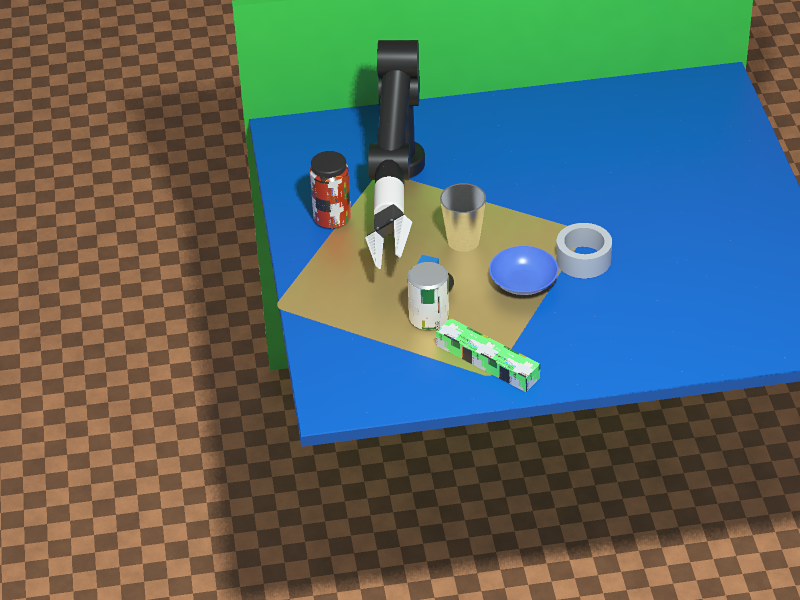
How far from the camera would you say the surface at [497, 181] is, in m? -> 4.12
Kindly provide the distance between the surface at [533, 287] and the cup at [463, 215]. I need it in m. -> 0.19
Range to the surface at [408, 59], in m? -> 3.95
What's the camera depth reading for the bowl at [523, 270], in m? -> 3.92
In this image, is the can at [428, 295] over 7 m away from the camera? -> No.
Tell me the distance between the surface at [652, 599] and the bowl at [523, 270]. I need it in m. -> 0.81
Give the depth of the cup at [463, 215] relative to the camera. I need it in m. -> 3.89
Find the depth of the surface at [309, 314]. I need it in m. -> 3.85
